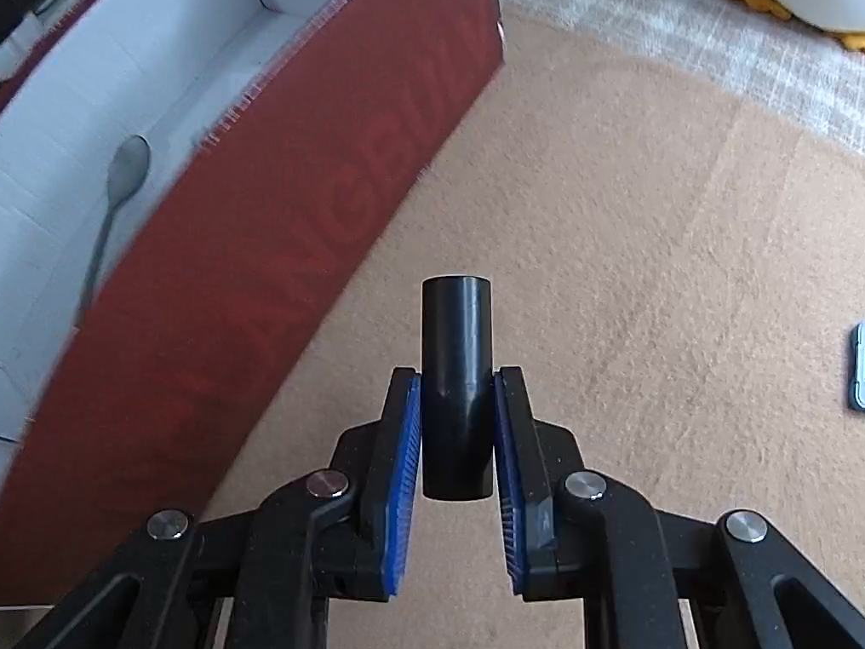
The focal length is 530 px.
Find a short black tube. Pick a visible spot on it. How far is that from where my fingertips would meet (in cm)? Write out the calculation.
Where the fingertips would meet: pixel (459, 392), depth ≈ 12.9 cm
Short black tube: pixel (455, 381), depth ≈ 11.0 cm
Forward = object depth − fingertip depth = 11.0 − 12.9 = -1.9 cm
Right of the fingertips ≈ -0.1 cm
Down from the fingertips ≈ -0.8 cm
Straight-line distance = √(forward² + right² + down²) = √((-1.9)² + (-0.1)² + (-0.8)²) = 2.1 cm
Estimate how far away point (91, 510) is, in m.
0.125
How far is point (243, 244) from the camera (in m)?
0.151
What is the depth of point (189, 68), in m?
0.293
